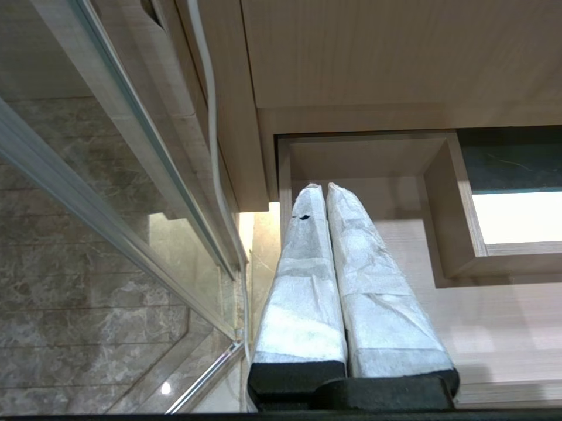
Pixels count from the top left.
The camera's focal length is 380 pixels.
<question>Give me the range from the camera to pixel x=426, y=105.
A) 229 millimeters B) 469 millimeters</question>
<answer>B</answer>
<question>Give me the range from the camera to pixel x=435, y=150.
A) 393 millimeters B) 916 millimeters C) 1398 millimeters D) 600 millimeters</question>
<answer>D</answer>
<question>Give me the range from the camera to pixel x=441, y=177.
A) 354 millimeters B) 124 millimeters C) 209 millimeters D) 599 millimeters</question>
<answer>D</answer>
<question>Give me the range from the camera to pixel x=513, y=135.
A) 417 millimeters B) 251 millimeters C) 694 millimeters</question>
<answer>C</answer>
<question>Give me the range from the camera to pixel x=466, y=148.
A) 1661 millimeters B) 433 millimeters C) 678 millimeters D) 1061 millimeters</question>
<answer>C</answer>
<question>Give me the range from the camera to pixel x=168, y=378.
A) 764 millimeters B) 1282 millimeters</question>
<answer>A</answer>
